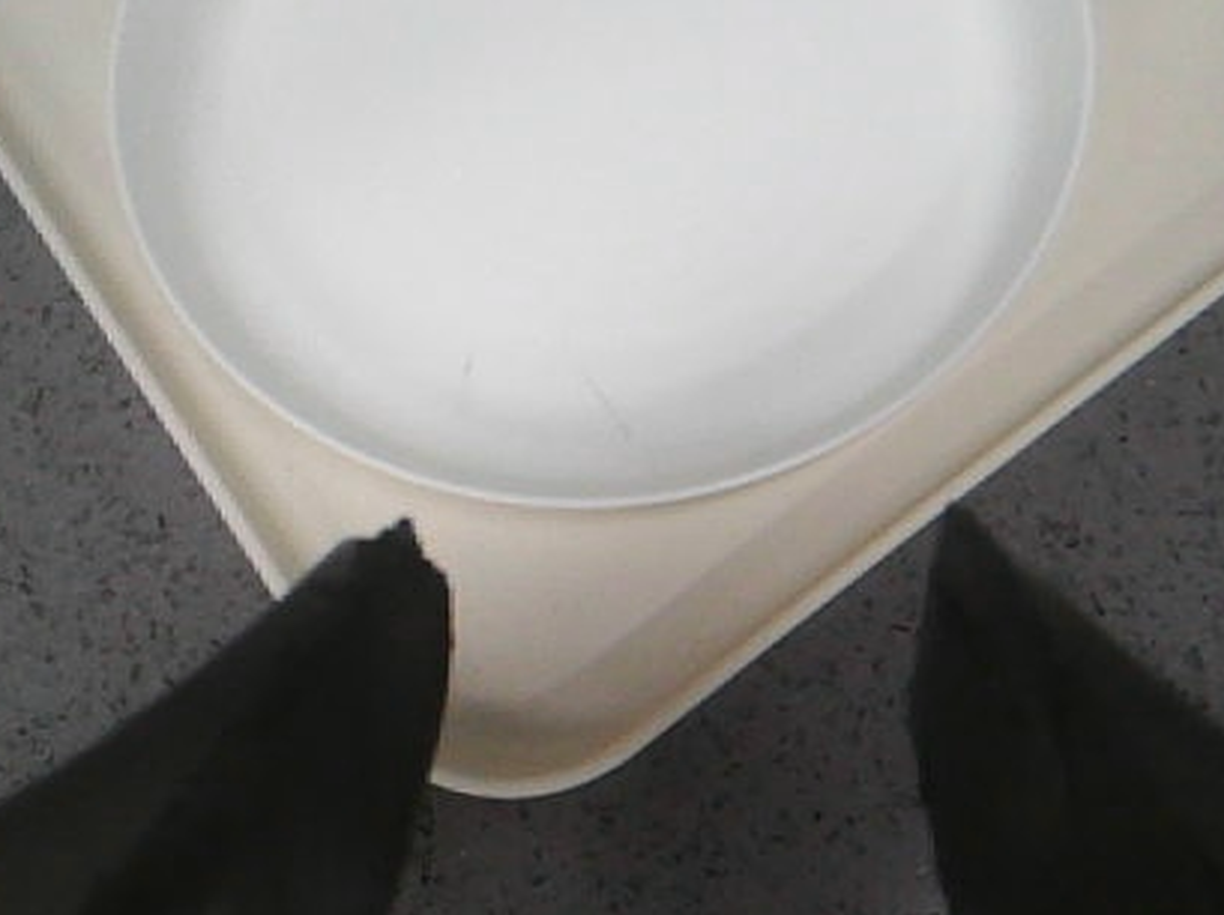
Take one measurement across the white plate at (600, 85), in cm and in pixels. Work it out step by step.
Physical size: about 18.4 cm
Opposite edges: (115, 82), (1087, 82)
Size in pixels = 1087 - 115 = 972 px
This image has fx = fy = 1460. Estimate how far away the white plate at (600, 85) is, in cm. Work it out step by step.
Distance from the camera = focal length * physical size / size in pixels = 1460 * 18.4 / 972 = 27.6 cm
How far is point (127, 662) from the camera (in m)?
0.258
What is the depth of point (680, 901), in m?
0.238
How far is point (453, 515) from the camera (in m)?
0.263
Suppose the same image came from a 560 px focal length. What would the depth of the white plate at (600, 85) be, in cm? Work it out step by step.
Distance from the camera = focal length * physical size / size in pixels = 560 * 18.4 / 972 = 10.6 cm
